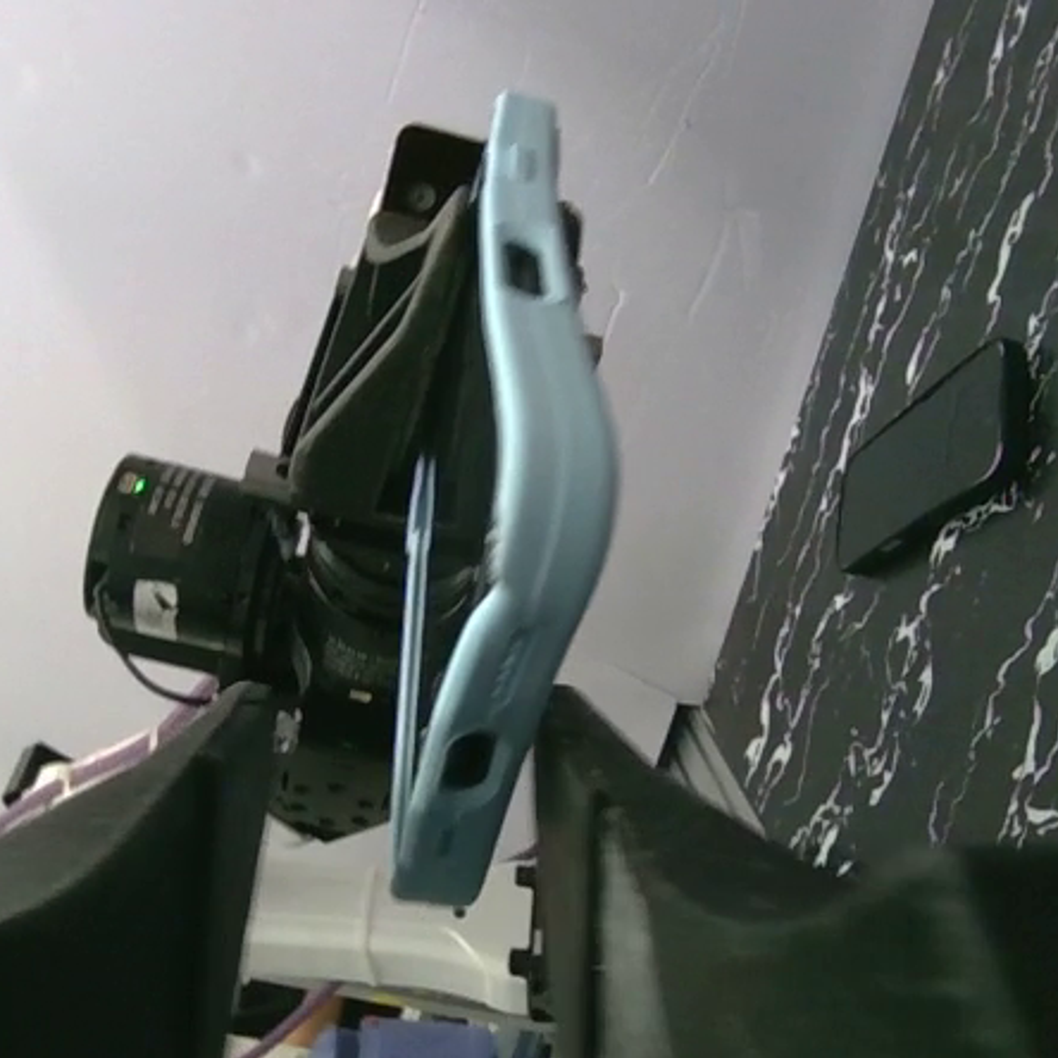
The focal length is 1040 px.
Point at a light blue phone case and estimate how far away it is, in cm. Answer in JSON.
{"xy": [558, 451], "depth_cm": 10.1}
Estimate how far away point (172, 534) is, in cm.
31.8
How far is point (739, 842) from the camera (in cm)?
8.7
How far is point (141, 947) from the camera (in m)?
0.096
